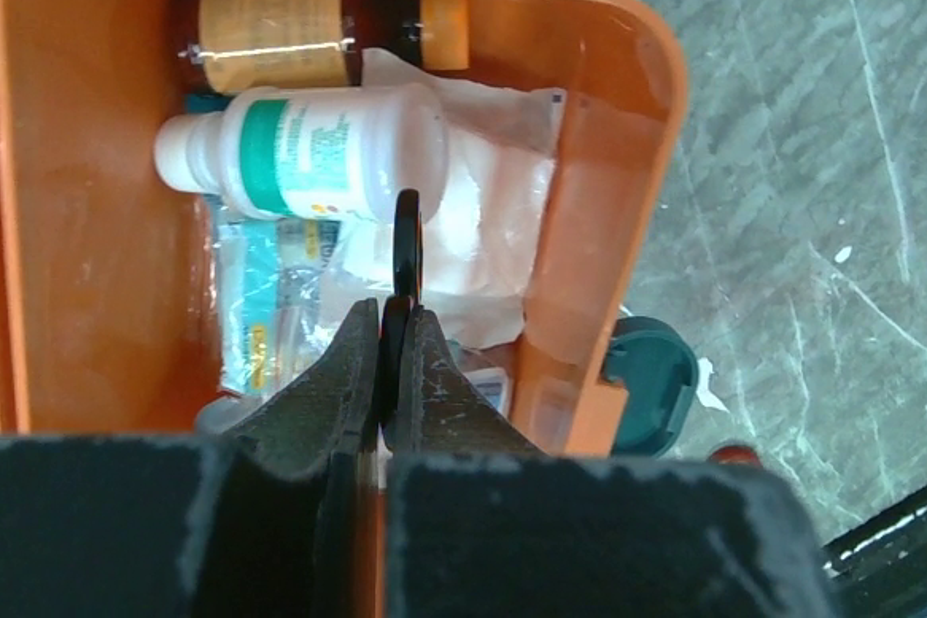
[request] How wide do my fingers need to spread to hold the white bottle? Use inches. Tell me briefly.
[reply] 1.6 inches wide.
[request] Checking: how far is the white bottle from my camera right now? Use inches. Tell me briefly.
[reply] Looks like 8.2 inches.
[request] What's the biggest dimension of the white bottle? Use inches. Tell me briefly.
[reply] I'd put the white bottle at 4.1 inches.
